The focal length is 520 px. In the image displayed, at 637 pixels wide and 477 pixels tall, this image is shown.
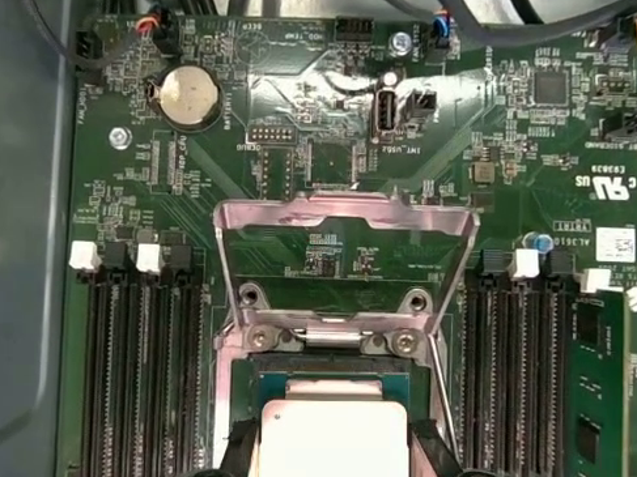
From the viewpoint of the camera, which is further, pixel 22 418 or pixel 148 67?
pixel 148 67

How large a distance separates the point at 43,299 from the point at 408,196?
4.87 inches

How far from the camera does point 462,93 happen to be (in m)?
0.177

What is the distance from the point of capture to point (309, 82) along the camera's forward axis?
0.176 metres

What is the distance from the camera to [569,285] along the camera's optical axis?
0.168m

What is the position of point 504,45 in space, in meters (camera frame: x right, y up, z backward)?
(0.060, 0.063, -0.167)

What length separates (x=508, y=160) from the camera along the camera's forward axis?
0.176 metres

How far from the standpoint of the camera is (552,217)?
0.176m

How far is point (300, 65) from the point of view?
0.176 metres

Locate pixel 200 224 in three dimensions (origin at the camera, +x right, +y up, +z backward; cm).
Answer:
(-4.0, 0.5, -17.4)

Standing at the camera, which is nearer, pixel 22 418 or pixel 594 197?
pixel 22 418

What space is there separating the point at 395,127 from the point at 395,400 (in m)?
0.088

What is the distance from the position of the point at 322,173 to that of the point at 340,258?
0.029 m

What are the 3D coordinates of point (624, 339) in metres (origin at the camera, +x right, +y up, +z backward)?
(0.083, -0.027, -0.143)

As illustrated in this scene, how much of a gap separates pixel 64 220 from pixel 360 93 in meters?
0.109

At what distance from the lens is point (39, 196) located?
0.159 meters

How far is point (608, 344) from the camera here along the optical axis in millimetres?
149

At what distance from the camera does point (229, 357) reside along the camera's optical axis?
0.170m

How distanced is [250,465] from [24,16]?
13.9cm

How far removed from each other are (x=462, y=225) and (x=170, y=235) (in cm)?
9.8
